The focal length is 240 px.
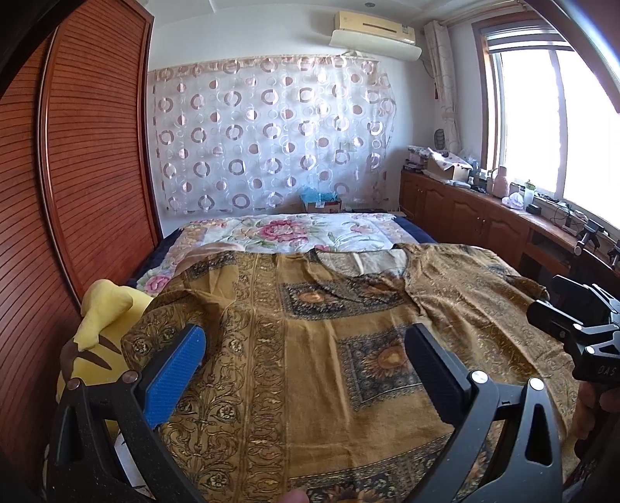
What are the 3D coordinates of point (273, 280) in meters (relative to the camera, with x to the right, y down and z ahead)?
(-0.045, 0.033, 0.367)

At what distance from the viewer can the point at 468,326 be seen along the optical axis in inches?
9.91

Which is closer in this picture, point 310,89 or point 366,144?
point 310,89

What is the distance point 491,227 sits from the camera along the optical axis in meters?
1.12

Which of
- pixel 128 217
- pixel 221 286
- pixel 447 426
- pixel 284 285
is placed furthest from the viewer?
pixel 128 217

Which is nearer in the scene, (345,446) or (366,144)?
(345,446)

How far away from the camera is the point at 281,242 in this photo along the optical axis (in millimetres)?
1145

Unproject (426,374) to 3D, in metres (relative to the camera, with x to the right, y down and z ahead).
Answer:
(0.049, 0.046, 0.077)

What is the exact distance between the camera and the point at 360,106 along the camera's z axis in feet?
5.76

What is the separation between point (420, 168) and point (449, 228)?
65.4 cm

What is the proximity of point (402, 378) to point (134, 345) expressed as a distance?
0.29 metres

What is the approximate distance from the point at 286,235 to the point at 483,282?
98.0cm

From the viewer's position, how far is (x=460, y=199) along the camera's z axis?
1373 mm

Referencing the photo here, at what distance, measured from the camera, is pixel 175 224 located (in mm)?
2034

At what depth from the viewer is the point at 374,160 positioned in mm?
1999

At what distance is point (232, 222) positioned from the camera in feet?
4.47

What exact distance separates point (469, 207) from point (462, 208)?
7.0cm
